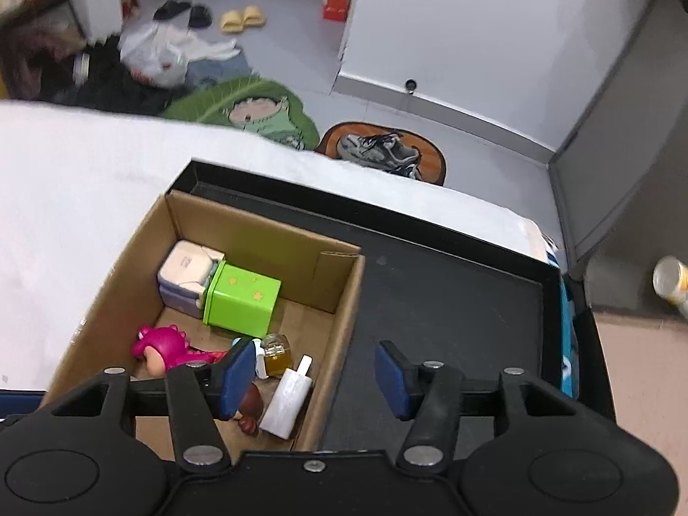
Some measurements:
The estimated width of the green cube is 5.1 centimetres.
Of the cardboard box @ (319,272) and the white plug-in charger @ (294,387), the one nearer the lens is the white plug-in charger.
